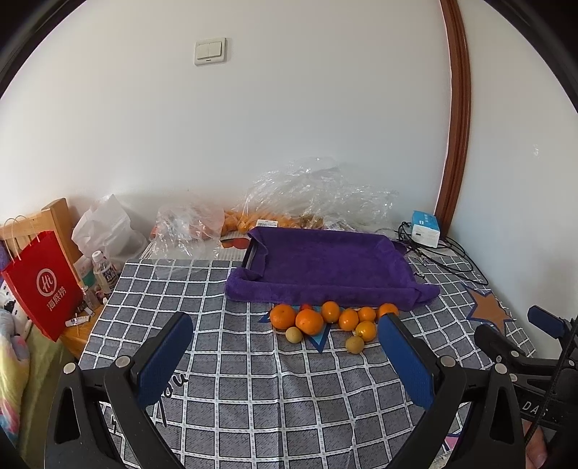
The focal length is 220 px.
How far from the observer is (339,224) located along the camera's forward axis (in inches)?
22.14

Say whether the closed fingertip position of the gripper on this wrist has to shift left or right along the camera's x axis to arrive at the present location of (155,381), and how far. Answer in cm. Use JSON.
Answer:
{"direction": "left", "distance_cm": 4.9}

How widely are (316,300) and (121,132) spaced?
0.741 metres

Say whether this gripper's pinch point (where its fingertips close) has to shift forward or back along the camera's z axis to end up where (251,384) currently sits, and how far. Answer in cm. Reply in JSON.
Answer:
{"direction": "forward", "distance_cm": 11.5}

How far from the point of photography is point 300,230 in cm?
52.8

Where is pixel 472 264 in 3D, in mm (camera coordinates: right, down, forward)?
(607, 44, 534)

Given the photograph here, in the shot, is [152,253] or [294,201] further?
[294,201]

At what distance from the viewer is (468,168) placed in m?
0.523

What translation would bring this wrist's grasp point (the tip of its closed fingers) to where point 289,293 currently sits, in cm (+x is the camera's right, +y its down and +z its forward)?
(0.7, 3.6, 23.3)

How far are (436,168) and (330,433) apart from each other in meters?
0.810

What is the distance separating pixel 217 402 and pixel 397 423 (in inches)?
9.06

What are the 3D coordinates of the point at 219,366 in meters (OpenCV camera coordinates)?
(-0.091, 0.158, 0.265)

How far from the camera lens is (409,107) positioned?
508 millimetres

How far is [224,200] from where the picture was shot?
0.632 meters

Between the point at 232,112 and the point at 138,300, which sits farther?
the point at 232,112

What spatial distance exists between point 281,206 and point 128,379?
0.568m

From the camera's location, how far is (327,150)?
581mm

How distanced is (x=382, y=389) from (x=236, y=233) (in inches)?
19.43

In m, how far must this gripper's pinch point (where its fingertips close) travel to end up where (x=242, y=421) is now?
0.189

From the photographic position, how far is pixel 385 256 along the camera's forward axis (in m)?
0.477

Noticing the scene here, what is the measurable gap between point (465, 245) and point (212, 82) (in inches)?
37.01

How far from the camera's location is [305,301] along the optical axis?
0.367 m

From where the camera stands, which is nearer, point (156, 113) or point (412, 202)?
point (156, 113)

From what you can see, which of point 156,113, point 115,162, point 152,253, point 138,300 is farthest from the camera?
point 115,162

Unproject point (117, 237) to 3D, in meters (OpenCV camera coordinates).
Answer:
(-0.479, -0.038, 0.499)

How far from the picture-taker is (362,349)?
0.290 m

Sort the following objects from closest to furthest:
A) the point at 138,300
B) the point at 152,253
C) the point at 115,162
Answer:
the point at 138,300
the point at 152,253
the point at 115,162
